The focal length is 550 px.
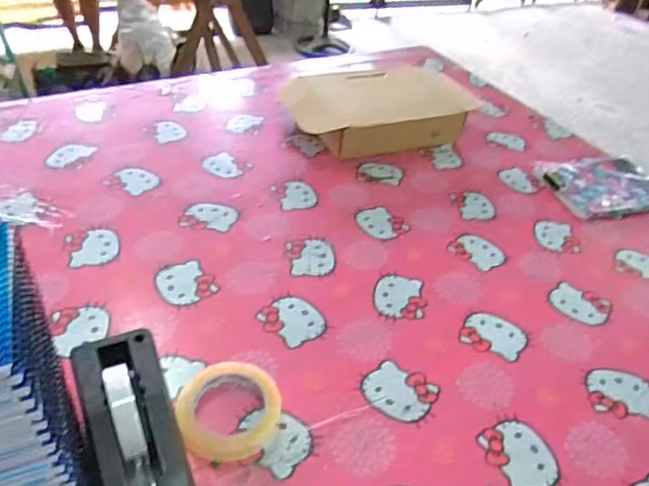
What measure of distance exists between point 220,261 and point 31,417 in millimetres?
442

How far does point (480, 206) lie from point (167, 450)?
653 mm

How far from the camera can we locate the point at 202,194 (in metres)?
0.888

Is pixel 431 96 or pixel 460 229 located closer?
pixel 460 229

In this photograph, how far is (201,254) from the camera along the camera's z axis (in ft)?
2.564

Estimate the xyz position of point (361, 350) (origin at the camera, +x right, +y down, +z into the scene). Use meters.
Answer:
(0.045, 0.132, 0.672)

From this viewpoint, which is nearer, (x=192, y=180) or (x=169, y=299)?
(x=169, y=299)

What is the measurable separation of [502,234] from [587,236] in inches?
5.51

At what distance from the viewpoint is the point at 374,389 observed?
63.3 centimetres

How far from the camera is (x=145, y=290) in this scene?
0.716 meters

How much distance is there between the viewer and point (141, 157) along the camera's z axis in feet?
3.128

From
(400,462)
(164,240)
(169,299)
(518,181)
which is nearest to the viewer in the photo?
(400,462)

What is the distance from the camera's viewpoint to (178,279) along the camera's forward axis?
73.5cm

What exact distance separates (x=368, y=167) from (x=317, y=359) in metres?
0.435

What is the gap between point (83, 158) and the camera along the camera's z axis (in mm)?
938

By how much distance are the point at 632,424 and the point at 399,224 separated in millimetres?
412

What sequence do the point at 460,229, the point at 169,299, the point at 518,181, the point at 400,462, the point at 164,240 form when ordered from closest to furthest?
the point at 400,462 → the point at 169,299 → the point at 164,240 → the point at 460,229 → the point at 518,181

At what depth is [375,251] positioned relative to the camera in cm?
81.8

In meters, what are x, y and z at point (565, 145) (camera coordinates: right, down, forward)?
(0.504, -0.203, 1.153)

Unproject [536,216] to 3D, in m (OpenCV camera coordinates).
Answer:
(0.359, -0.046, 0.935)

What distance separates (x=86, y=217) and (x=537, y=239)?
69.5cm

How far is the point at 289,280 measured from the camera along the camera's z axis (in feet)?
2.487
